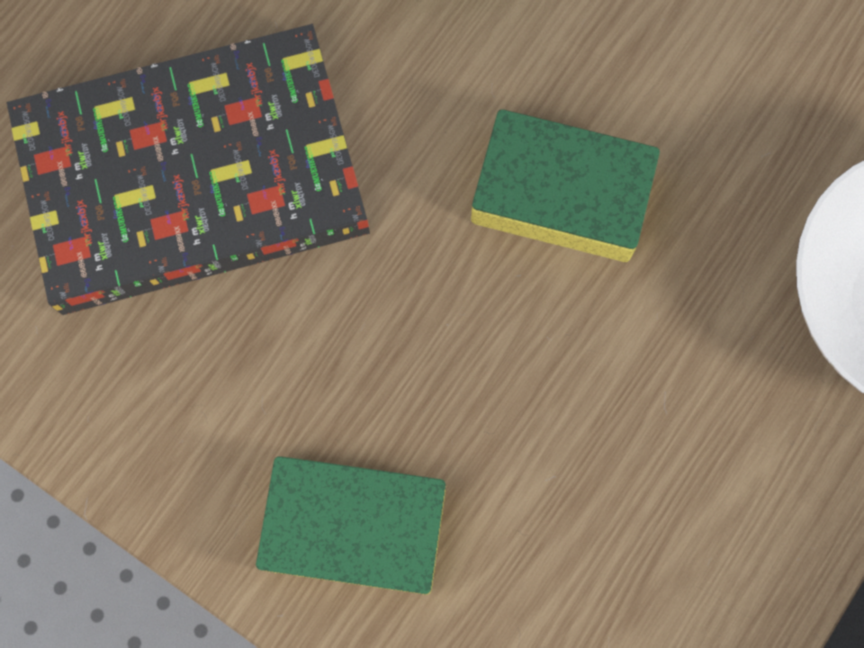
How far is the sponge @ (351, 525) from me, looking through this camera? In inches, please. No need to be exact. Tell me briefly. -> Close to 29 inches.
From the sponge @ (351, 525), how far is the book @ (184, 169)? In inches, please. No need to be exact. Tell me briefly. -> Looks like 10 inches.
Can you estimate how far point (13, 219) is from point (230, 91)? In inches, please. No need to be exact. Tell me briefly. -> roughly 7 inches
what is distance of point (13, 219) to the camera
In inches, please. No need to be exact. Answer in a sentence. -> It's roughly 32 inches from the lens.
